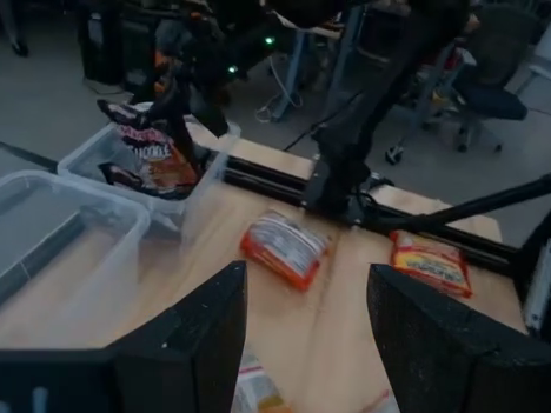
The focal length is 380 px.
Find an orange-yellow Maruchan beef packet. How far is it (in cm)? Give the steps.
Location: (429, 259)
Edges: (393, 250), (467, 275)
Span in the image = sqrt((467 - 393)**2 + (275 - 250)**2) = 78 px
Actual span ~ 12.8 cm
Distance from the camera = focal length * actual span / span in the image = 380 * 12.8 / 78 = 62.4 cm
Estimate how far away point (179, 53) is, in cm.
44.5
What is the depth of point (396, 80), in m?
0.617
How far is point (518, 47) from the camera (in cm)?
307.9
